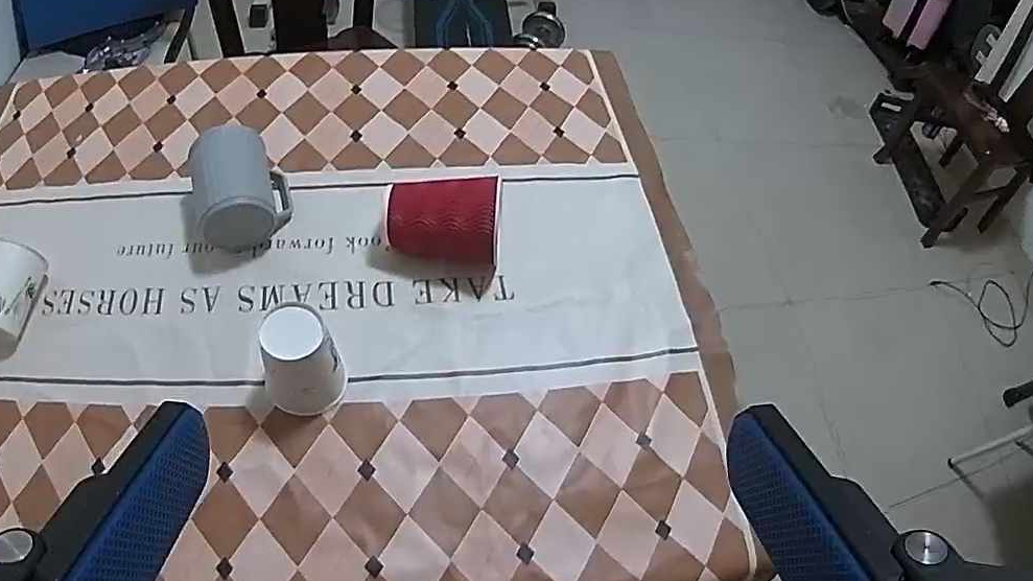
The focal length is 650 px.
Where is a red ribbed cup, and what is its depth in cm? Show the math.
Position in the image: (446, 221)
Endpoints: (384, 219), (498, 224)
Span in pixels = √((498 - 384)² + (224 - 219)²) = 114 px
True span ≈ 10.2 cm
Depth = focal length × true span / span in pixels = 650 × 10.2 / 114 = 58.2 cm
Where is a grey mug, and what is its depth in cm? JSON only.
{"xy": [234, 182], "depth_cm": 55.9}
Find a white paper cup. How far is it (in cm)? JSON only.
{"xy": [300, 359], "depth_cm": 45.2}
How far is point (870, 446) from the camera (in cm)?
122.2
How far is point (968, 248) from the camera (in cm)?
165.2
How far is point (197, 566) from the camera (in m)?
0.416
